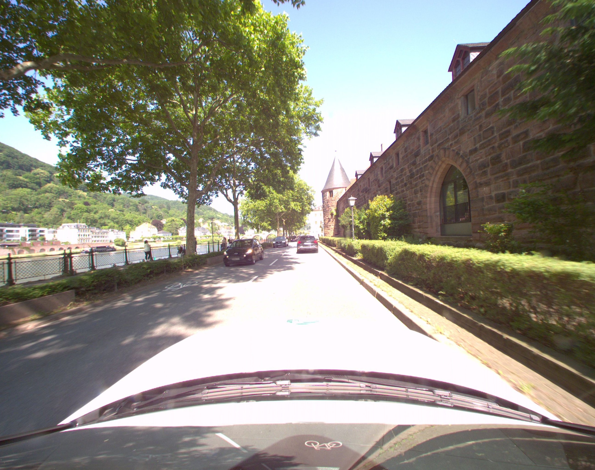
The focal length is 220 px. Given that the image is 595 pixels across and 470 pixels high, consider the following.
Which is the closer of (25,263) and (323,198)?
(25,263)

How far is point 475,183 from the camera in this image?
10.6 m

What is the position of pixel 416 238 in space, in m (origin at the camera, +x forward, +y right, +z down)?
(16.48, 8.48, 0.36)

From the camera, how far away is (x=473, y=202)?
423 inches

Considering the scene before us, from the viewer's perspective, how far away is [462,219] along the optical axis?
12508 mm

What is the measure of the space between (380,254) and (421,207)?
1053 cm

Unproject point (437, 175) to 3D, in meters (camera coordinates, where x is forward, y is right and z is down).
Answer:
(13.94, 8.49, -3.60)

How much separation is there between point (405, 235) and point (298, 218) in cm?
6308

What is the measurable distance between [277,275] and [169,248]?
16482mm

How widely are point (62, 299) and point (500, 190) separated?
15.1 m

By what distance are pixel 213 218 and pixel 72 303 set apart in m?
17.8

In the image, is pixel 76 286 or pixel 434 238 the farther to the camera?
pixel 434 238

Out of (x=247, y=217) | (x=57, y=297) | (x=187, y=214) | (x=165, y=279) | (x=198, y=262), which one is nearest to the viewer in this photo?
(x=57, y=297)

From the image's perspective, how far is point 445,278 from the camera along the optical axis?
388 centimetres

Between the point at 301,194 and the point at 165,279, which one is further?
the point at 301,194

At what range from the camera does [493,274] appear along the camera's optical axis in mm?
2771

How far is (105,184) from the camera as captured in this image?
17.7 meters

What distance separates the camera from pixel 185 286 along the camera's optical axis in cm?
749

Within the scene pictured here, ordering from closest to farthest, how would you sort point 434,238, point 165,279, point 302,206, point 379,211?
point 165,279 < point 434,238 < point 379,211 < point 302,206

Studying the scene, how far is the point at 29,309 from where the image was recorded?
190 inches

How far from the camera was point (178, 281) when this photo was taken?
8.63m

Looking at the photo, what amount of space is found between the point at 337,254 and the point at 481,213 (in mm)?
7788

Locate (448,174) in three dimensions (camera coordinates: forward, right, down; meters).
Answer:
(14.24, 9.40, -3.76)
